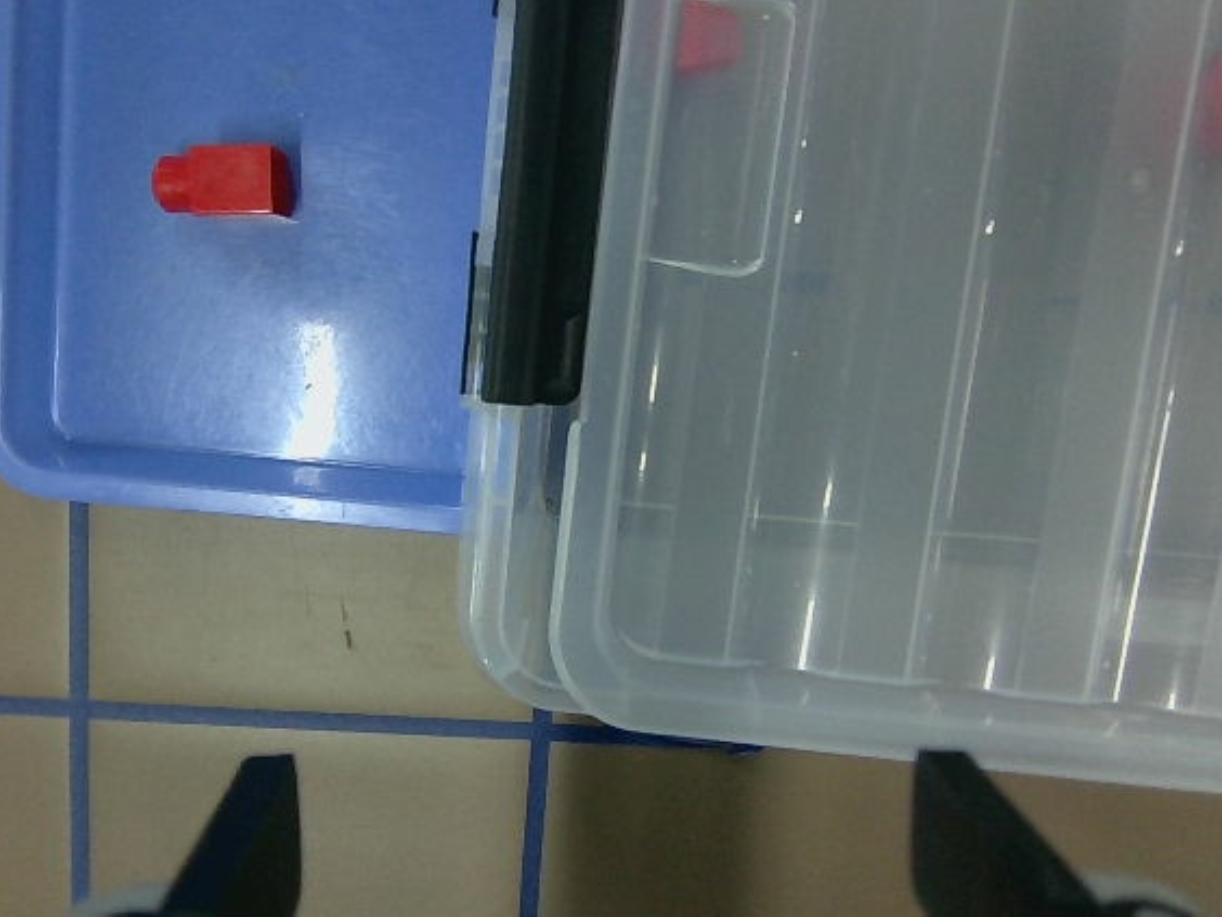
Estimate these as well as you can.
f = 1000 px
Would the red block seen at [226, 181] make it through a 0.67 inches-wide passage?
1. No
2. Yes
1
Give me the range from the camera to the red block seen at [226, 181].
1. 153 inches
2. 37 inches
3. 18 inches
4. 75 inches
3
